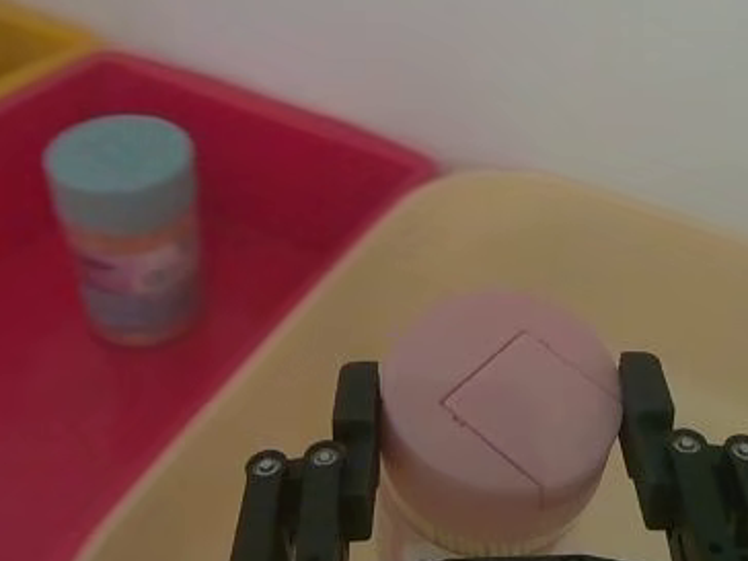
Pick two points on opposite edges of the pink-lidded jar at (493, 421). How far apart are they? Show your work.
Physical span ≈ 4.7 cm
Endpoints: (384, 424), (618, 418)
Span in pixels = √((618 − 384)² + (424 − 418)²) = 234 px
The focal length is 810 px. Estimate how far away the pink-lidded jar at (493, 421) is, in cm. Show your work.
Distance = focal length × physical span ÷ span in pixels = 810 × 4.7 ÷ 234 = 16.3 cm
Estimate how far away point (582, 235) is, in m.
0.309
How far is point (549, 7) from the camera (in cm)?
28.5
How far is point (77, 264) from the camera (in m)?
0.290
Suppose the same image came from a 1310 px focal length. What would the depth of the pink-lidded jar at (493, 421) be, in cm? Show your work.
Distance = focal length × physical span ÷ span in pixels = 1310 × 4.7 ÷ 234 = 26.3 cm
